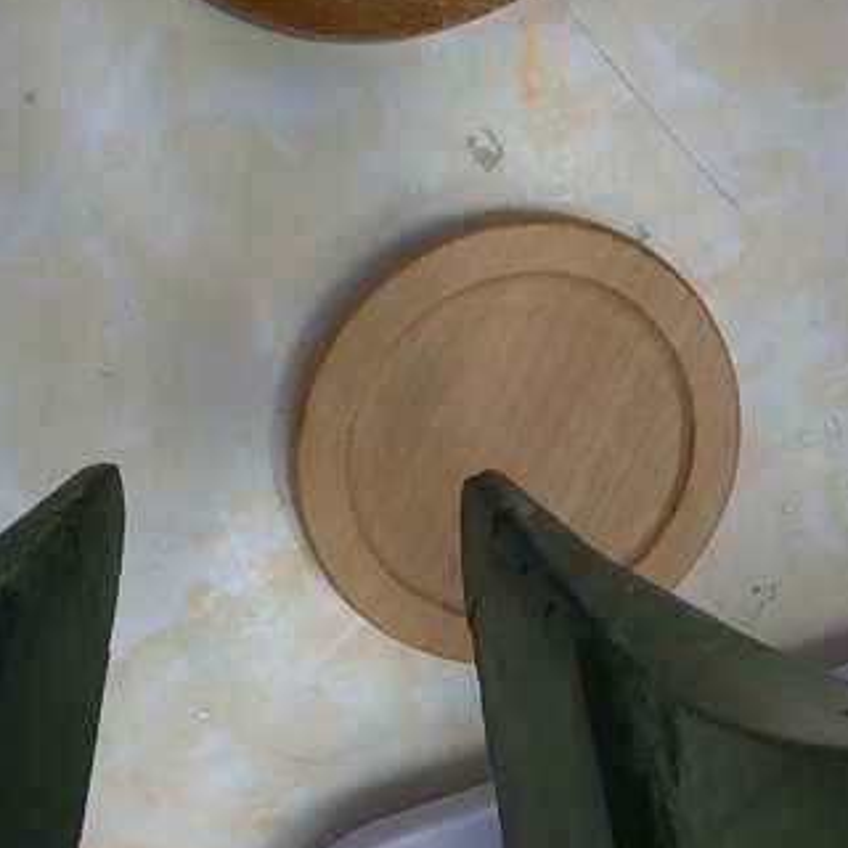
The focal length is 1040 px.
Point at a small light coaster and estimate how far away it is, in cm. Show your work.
Location: (518, 430)
Edge pixels: (295, 505), (728, 347)
Span in pixels = sqrt((728 - 295)**2 + (505 - 347)**2) = 461 px
Actual span ~ 8.9 cm
Distance from the camera = focal length * actual span / span in pixels = 1040 * 8.9 / 461 = 20.1 cm
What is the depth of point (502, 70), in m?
0.190
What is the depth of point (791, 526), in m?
0.217
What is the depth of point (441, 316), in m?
0.191
